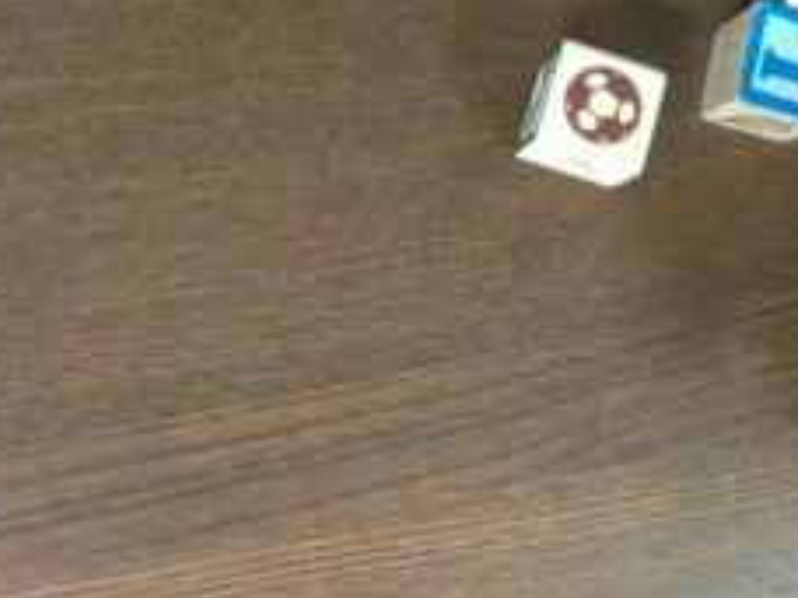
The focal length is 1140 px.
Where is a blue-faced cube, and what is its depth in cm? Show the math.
Position in the image: (778, 64)
Edges: (763, 134), (793, 11)
Size in pixels = √((793 − 763)² + (134 − 11)²) = 127 px
Actual size ≈ 3.5 cm
Distance from the camera = focal length × actual size ÷ size in pixels = 1140 × 3.5 ÷ 127 = 31.4 cm
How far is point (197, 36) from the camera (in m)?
0.319
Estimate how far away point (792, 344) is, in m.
0.340
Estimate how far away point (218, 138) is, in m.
0.316
